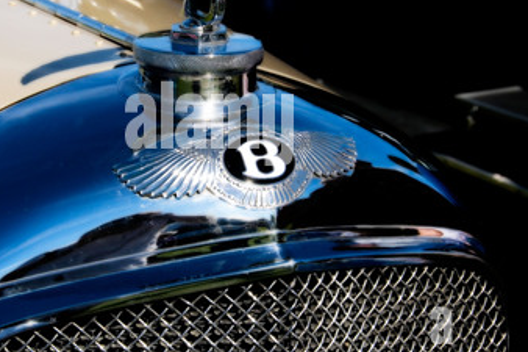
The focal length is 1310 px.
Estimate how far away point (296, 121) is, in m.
0.938
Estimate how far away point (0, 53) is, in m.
0.972
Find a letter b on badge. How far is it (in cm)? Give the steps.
Position in the image: (261, 157)
Endpoints: (241, 146), (283, 172)
Apparent span = sqrt((283 - 241)**2 + (172 - 146)**2) = 49 px
Real span ~ 3.3 cm
Depth = focal length * real span / apparent span = 1310 * 3.3 / 49 = 88.2 cm
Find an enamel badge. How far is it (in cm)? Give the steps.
Position in the image: (242, 169)
Endpoints: (117, 176), (355, 157)
Apparent span = sqrt((355 - 117)**2 + (176 - 157)**2) = 239 px
Real span ~ 15.9 cm
Depth = focal length * real span / apparent span = 1310 * 15.9 / 239 = 87.2 cm
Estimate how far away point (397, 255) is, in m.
0.897
